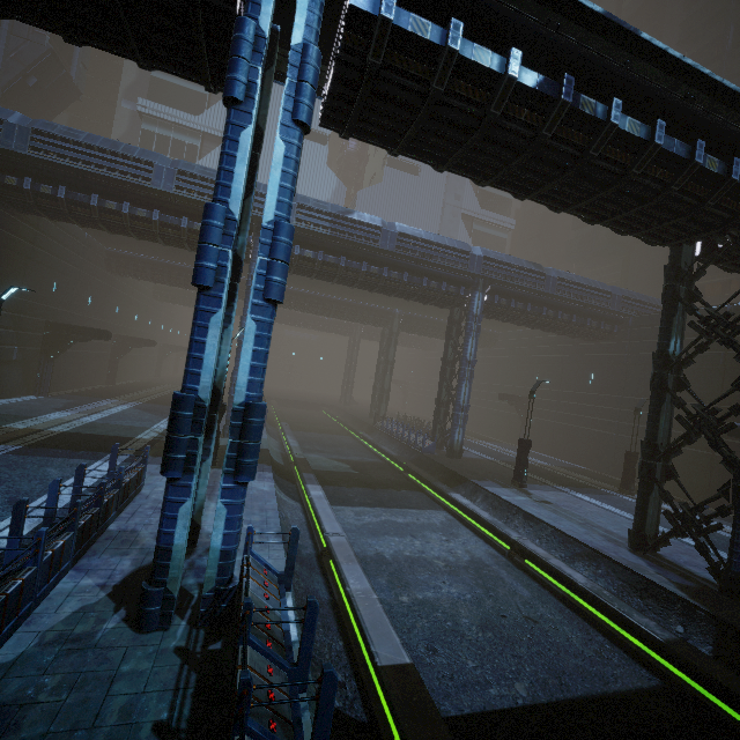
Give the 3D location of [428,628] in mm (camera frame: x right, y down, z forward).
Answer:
(1339, 5926, 8484)

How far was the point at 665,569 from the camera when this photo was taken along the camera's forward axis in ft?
36.9

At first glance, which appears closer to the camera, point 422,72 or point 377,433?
point 422,72

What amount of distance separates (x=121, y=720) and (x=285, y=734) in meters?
1.98

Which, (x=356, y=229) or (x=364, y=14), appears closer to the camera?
(x=364, y=14)

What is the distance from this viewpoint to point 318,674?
621cm

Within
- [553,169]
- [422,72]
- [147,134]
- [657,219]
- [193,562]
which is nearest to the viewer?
[422,72]

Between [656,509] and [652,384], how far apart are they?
13.7ft

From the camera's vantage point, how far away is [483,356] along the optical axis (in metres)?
44.8

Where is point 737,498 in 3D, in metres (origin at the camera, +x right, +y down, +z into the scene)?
(9.81, 3.45, 9.89)

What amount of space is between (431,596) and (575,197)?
38.0 feet

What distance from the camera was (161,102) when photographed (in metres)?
41.5

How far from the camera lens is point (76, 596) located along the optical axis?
6234mm

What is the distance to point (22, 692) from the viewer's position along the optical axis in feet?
14.6

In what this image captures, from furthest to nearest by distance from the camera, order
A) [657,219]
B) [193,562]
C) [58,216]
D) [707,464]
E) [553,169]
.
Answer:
[707,464], [58,216], [657,219], [553,169], [193,562]

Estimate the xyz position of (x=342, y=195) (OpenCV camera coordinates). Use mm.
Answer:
(-3463, -22178, 47156)

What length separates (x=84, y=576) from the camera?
6.78m

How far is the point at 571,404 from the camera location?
31.5m

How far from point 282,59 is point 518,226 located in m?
57.3

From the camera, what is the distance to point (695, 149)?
8.83 meters

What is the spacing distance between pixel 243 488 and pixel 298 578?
4.23m

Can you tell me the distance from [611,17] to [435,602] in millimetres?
13437
